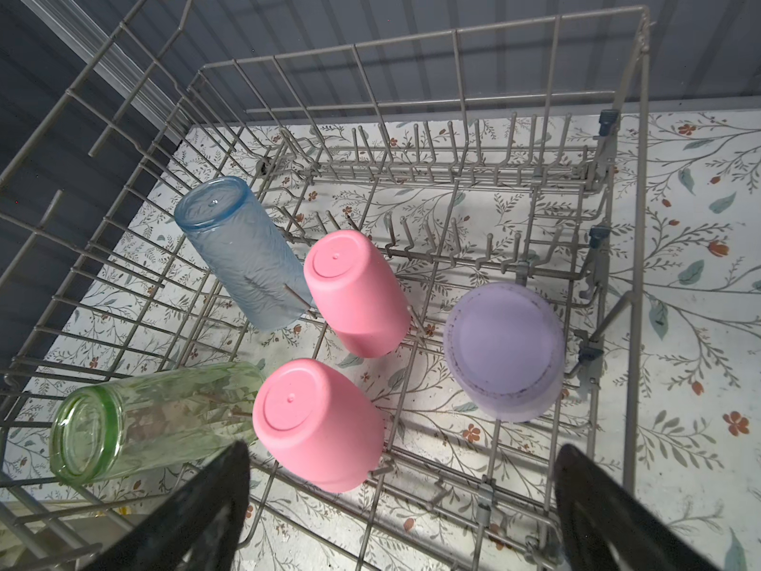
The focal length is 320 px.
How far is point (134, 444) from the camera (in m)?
0.223
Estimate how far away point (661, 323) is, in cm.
29.7
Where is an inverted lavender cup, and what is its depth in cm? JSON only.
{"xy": [505, 346], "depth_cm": 16.2}
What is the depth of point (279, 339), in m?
0.415
